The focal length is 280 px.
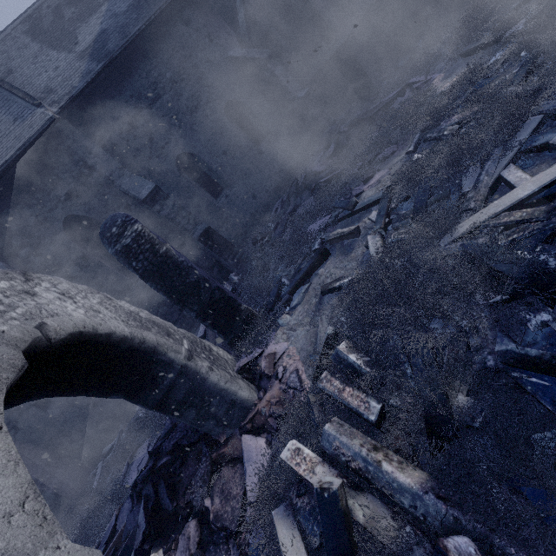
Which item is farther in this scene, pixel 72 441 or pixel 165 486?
pixel 72 441

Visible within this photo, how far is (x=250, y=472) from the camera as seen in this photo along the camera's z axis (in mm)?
3715

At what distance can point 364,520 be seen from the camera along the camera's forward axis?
2.12 m

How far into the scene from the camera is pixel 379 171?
6.54 m

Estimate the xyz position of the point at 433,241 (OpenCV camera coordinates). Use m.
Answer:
(2.02, -0.48, 3.62)

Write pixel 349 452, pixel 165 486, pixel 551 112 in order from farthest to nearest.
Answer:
pixel 165 486 → pixel 551 112 → pixel 349 452

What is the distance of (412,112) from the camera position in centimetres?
651

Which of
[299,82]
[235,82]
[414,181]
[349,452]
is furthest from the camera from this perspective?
[299,82]

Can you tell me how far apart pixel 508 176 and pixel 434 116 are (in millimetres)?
3023

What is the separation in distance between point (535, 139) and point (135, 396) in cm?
612

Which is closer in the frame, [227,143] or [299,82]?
[227,143]

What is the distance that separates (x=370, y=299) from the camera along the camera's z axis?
3.62 m

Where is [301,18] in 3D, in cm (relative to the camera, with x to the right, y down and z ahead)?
(88, -990, 1061)

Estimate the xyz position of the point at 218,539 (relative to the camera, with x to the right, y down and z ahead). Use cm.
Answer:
(-73, 320, 341)

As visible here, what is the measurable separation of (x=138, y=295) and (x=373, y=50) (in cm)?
1188

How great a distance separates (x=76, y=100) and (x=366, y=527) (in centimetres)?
1218

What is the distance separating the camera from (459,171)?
3992 mm

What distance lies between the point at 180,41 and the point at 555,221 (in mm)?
12244

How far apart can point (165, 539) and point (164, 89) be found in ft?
39.5

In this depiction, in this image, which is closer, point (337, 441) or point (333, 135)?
point (337, 441)

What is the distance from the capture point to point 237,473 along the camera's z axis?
12.7 feet

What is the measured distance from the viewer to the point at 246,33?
10758 mm

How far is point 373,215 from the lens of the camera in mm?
5301
